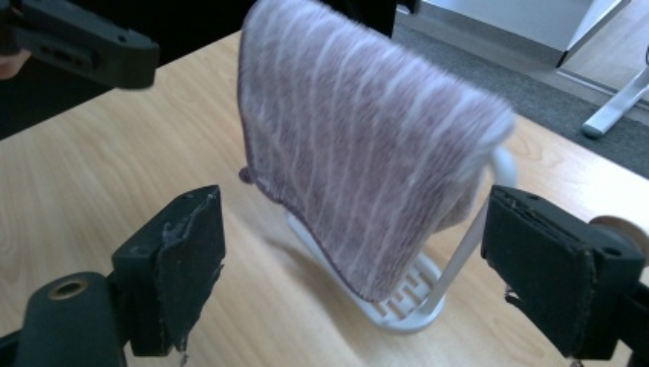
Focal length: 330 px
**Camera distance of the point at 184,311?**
Approx. 72 millimetres.

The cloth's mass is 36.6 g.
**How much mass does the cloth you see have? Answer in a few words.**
36.6 g

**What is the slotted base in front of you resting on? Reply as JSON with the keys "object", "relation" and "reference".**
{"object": "slotted base", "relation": "on", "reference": "wooden-looking table"}

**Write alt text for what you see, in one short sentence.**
A fuzzy striped cloth is draped over a white rack.

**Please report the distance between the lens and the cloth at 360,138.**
Approx. 154 millimetres.

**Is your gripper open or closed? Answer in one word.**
Open

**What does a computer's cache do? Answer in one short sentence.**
It keeps frequently used data close at hand so it can be fetched faster.

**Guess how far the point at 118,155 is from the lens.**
Approx. 384 millimetres.

